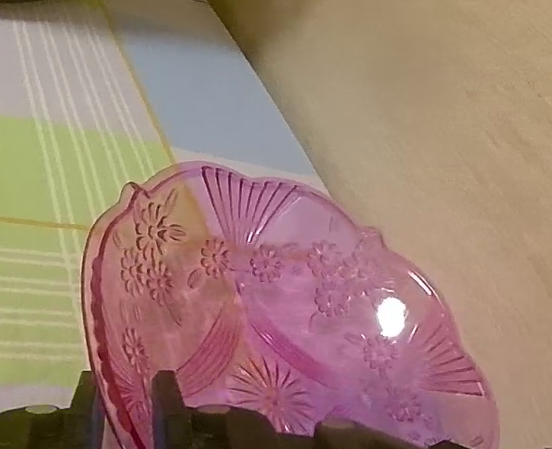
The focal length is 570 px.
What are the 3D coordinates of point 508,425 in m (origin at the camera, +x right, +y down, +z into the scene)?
(0.129, 0.102, 0.273)

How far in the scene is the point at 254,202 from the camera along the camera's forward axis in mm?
250

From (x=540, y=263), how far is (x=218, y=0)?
1.240 feet

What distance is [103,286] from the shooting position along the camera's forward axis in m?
0.171

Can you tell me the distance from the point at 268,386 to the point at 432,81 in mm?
210

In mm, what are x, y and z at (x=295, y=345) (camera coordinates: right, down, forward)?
(9, 52, 243)

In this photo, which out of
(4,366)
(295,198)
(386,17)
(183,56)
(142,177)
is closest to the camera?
(4,366)

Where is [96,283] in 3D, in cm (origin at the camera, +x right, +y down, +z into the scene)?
(-5.4, 1.8, 16.6)

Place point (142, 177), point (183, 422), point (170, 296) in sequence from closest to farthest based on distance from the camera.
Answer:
point (183, 422) < point (170, 296) < point (142, 177)

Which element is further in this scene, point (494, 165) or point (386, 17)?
point (386, 17)

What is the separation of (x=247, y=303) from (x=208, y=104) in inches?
6.93

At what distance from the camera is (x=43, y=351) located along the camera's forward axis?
0.190 m

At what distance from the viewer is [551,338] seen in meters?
0.263

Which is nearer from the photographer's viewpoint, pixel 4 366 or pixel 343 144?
pixel 4 366

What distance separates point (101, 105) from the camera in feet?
1.011

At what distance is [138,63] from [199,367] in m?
0.228

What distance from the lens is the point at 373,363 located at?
0.802ft

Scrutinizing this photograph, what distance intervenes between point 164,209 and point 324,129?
0.209 m

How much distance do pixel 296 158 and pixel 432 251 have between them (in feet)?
0.376

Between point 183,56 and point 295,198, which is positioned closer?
point 295,198

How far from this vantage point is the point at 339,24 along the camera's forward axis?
1.293ft

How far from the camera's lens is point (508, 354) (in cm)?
28.1

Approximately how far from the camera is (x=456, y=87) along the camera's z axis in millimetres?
320
